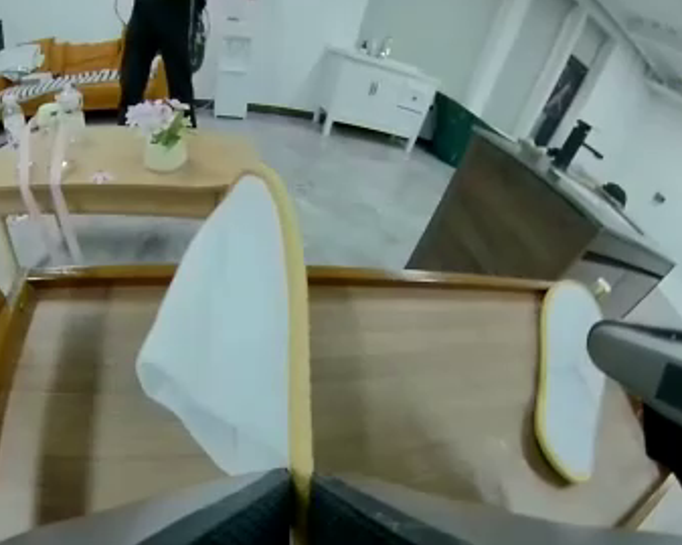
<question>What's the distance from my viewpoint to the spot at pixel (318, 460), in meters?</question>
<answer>0.166 meters</answer>
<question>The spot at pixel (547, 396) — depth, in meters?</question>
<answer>0.254 meters</answer>
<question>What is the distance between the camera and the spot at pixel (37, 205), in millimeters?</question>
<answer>625 millimeters</answer>
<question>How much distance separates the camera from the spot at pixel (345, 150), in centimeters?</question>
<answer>263.1 centimeters</answer>
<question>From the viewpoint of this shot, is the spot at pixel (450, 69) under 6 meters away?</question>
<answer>Yes</answer>
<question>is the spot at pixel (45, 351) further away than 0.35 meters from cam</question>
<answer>No</answer>
